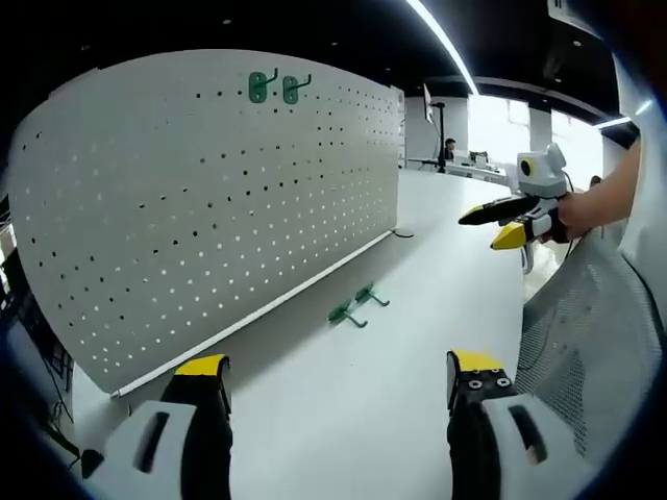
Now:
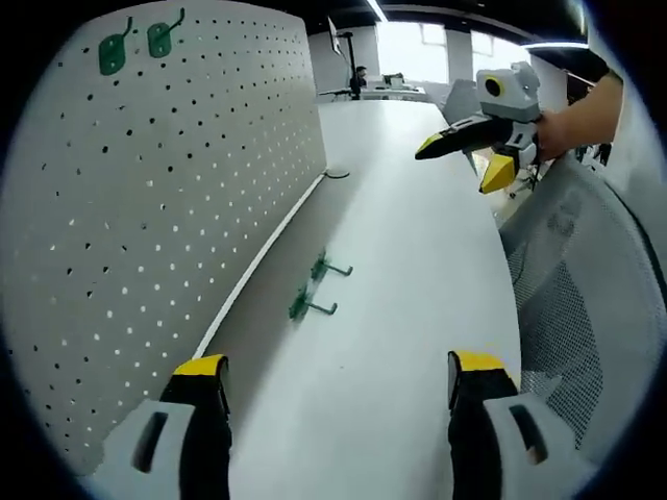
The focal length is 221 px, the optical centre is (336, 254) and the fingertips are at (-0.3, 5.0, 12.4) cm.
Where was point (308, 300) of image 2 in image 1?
[347, 313]
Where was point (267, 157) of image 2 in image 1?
[349, 202]
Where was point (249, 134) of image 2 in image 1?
[340, 181]
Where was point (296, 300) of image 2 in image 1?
[337, 309]
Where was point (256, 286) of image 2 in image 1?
[308, 295]
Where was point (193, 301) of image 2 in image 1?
[245, 289]
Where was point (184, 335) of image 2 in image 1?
[232, 308]
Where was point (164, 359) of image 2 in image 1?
[203, 318]
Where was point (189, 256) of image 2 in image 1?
[257, 256]
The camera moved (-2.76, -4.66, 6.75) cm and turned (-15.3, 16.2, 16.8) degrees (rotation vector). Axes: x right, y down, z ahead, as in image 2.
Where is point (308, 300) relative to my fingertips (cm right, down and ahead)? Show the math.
Match in image 1: (347, 313)
Lens distortion: small
With the camera's turn undone = (347, 313) rotated by (15.3, -16.2, -16.8) degrees = (293, 257)
Parallax in y = 257 - 300 = -43 px
Pixels from centre = 257 - 254 = 3 px
Depth = (focal length * move down - pixels from centre * move ahead) / parallax = (221 * (-4.66) - 3 * 6.75) / (-43) = (-1029.86 - 20.25) / (-43) = -1050.11 / (-43) = 24.4 cm
Right of the camera ≈ -3.2 cm
Down from the camera ≈ 5.2 cm
From the fingertips = (right, down, depth) - fingertips = (-3.2, 5.2, 24.4) - (-0.3, 5.0, 12.4) = (-2.9, 0.2, 12.0) cm
Between the fingers? no
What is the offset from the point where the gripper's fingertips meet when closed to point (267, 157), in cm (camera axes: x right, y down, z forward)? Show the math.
Match in image 1: (349, 202)
Lens distortion: too large to triangulate
Estimated depth ≈ 28.2 cm
Right of the camera ≈ -9.8 cm
Down from the camera ≈ -13.8 cm
From the fingertips = (right, down, depth) - fingertips = (-9.8, -13.8, 28.2) - (-0.3, 5.0, 12.4) = (-9.5, -18.8, 15.8) cm
Between the fingers? no
